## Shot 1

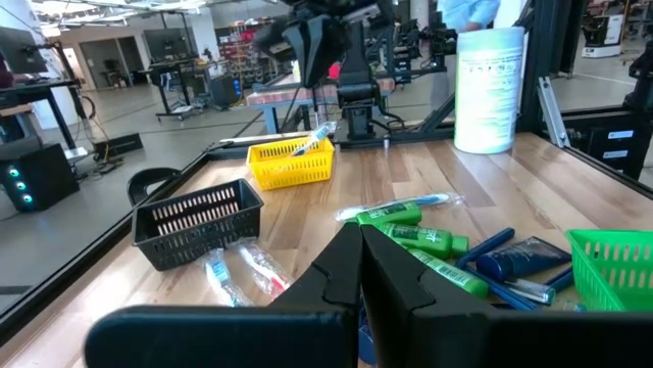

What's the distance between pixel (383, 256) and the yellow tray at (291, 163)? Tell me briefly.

Pixel (383, 256) and the yellow tray at (291, 163) are 0.50 meters apart.

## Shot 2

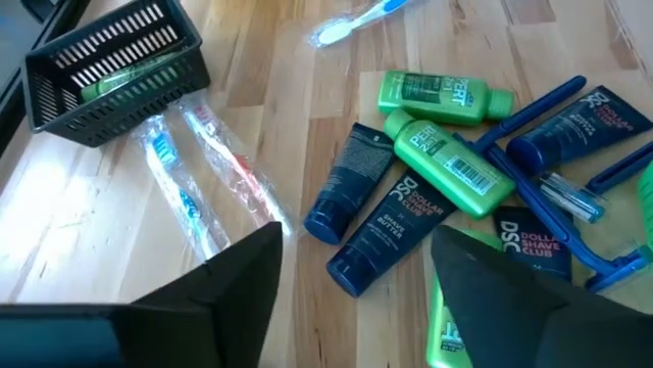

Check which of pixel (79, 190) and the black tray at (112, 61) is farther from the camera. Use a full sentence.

Comparing pixel (79, 190) with the black tray at (112, 61), the object at greater depth is the black tray at (112, 61).

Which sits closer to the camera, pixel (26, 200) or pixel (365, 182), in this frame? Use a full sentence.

Comparing pixel (26, 200) and pixel (365, 182), the smaller distance from the camera belongs to pixel (365, 182).

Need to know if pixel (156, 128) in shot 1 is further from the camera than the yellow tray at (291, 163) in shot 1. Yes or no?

yes

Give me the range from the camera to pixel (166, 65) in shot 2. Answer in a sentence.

The distance from the camera to pixel (166, 65) in shot 2 comes out to 0.28 meters.

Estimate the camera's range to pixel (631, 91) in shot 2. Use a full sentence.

Along the camera's viewing axis, pixel (631, 91) in shot 2 is 0.25 meters out.

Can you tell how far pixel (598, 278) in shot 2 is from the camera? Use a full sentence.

The distance between the lens and pixel (598, 278) in shot 2 is 0.19 meters.

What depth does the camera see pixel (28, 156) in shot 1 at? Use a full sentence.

Pixel (28, 156) in shot 1 appears at a camera distance of 2.92 meters.

